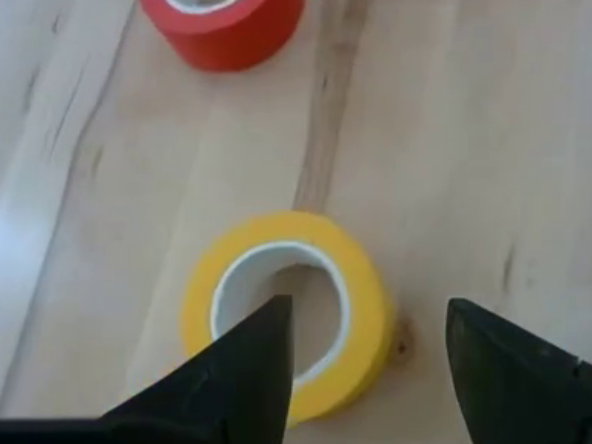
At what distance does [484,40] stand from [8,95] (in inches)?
9.35

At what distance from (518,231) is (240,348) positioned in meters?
0.13

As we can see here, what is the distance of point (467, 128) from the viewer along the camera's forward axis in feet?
0.62

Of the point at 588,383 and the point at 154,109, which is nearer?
the point at 588,383

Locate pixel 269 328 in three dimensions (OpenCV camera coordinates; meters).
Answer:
(-0.005, 0.019, 0.089)

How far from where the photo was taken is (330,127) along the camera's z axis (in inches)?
8.17

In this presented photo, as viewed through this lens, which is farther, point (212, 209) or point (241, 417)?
point (212, 209)

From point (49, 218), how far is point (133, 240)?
47mm

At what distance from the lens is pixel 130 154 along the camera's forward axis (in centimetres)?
23.2

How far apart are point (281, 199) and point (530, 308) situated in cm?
10.3

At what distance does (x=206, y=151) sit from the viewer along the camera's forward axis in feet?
0.72

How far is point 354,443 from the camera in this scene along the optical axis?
0.17 metres

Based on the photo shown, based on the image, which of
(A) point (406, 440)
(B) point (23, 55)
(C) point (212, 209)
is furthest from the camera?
(B) point (23, 55)

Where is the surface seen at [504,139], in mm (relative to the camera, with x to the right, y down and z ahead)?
(80, -32, 185)

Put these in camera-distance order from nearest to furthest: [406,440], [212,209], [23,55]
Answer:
1. [406,440]
2. [212,209]
3. [23,55]

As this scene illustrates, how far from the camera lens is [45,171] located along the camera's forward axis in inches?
9.58

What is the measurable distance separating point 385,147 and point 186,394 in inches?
5.94

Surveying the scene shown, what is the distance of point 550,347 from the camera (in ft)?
0.25

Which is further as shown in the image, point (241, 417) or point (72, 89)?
point (72, 89)

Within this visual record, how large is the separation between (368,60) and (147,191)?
11.3cm

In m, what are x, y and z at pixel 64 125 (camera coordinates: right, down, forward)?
(-0.113, -0.047, 0.249)

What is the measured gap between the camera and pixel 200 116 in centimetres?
22.8

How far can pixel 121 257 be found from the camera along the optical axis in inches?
8.51
